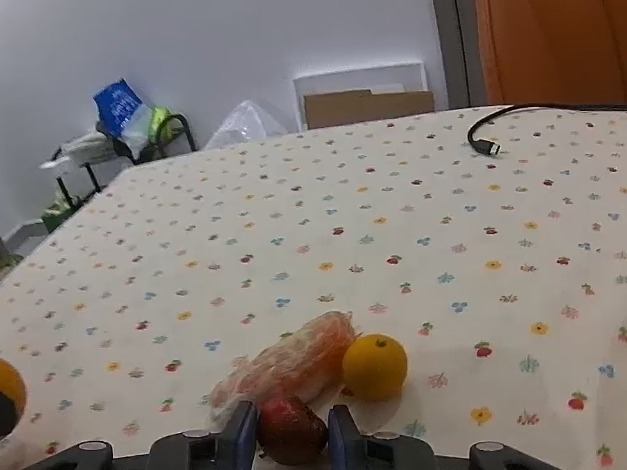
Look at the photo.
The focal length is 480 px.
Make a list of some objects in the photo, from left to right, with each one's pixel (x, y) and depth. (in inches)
blue plastic bag: [123, 115], 64.6 in
clear plastic bag: [248, 121], 59.4 in
clear plastic bag: [302, 364], 6.9 in
cardboard box: [333, 109], 60.3 in
yellow fruit: [375, 366], 6.7 in

